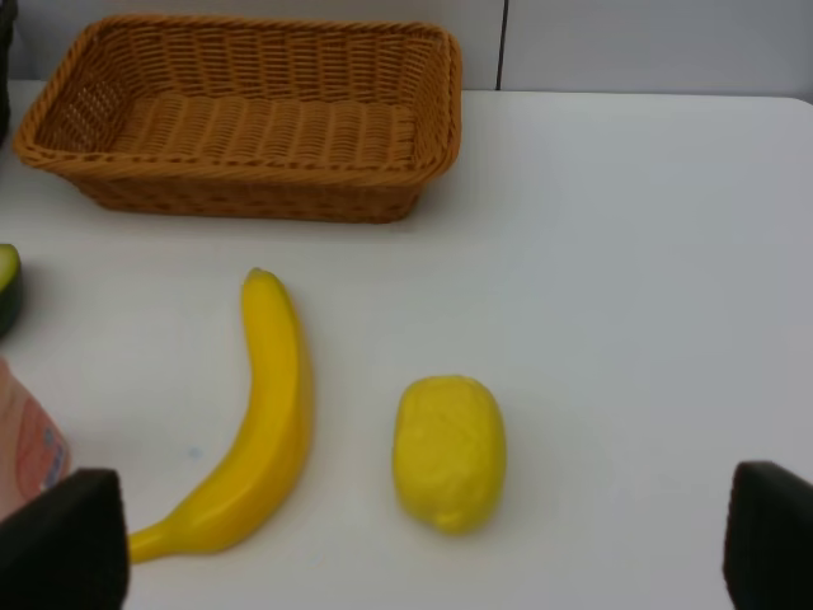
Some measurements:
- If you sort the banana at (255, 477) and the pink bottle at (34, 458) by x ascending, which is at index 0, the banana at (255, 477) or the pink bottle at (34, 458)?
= the pink bottle
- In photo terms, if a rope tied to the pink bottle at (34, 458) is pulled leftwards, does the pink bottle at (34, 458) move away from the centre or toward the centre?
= away from the centre
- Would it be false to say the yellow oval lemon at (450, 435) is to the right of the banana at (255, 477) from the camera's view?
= no
